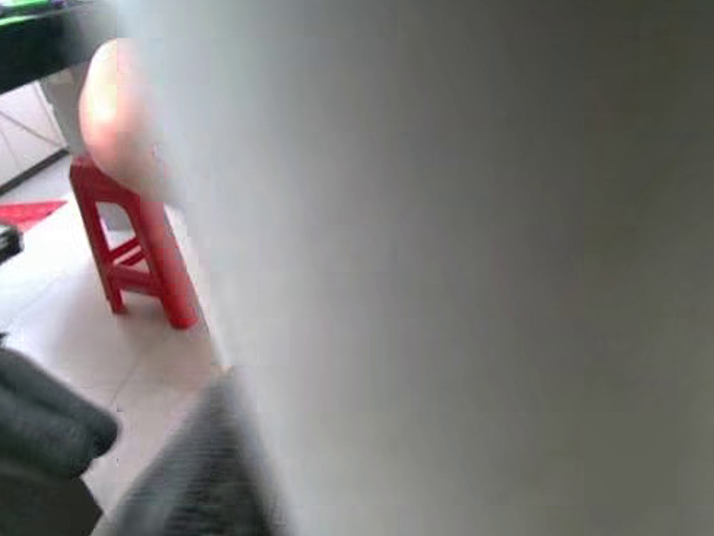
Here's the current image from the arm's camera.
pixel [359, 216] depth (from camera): 4.5 cm.
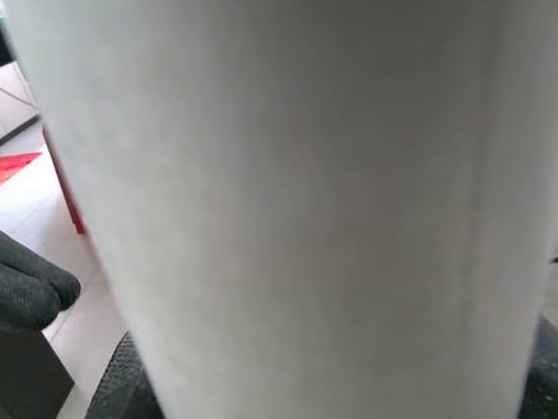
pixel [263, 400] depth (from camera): 6.2 cm.
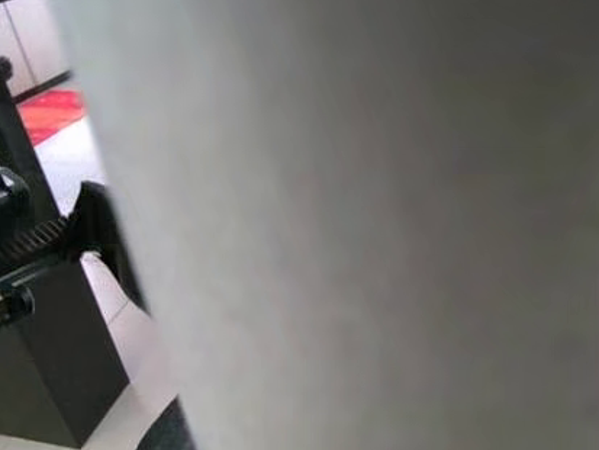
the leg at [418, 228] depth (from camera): 4.4 cm.
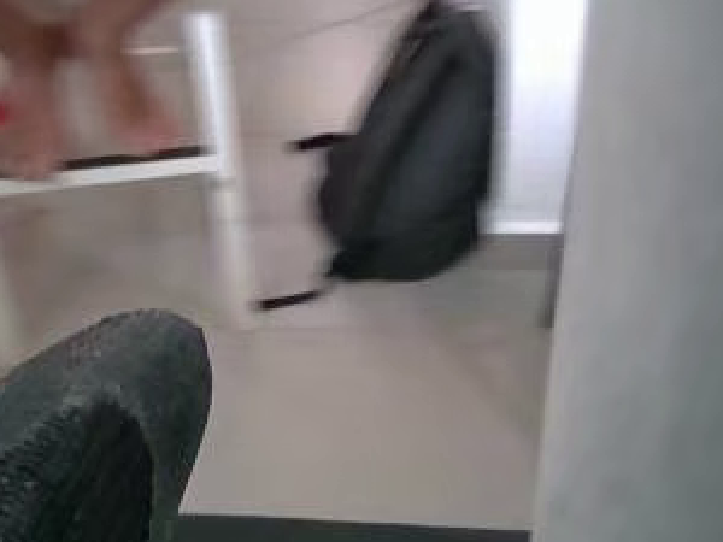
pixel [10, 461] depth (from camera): 7.2 cm.
